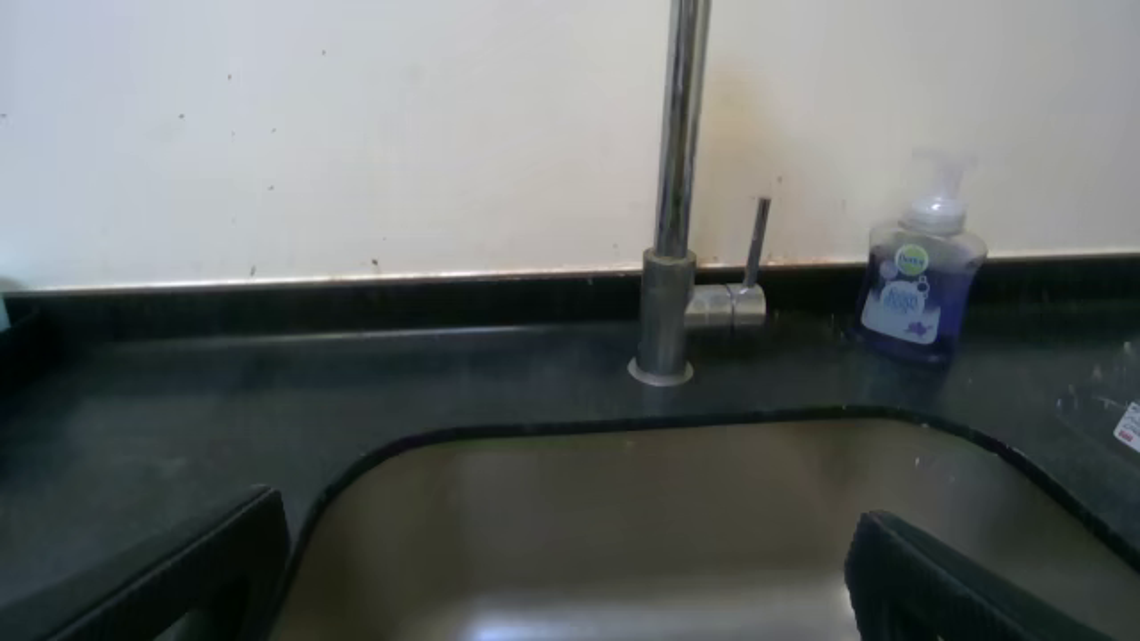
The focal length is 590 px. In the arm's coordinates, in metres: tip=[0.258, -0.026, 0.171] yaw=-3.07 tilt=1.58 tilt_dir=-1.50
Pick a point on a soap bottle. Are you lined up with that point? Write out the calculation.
Soap bottle: at (920, 267)
Where the gripper would land, going straight down: below the image
Offset right in the image ≈ 0.262 m
Offset up in the image ≈ 0.349 m
Image right, in the arm's axes = (cos(yaw), sin(yaw)) = (cos(-3.07), sin(-3.07)) = (-0.997, -0.072)
Image up, in the arm's axes = (-sin(yaw), cos(yaw)) = (0.072, -0.997)
Move = offset right * image right + offset up * image up = 0.262 * (-0.997, -0.072) + 0.349 * (0.072, -0.997) = (-0.236, -0.367) m
Goal = tip + move = (0.258, -0.026) + (-0.236, -0.367) = (0.022, -0.393) m
Distance to move = sqrt((-0.236)^2 + (-0.367)^2) = 0.436 m
Lined up (within 0.02 m)? 0.436 >= 0.02, so no
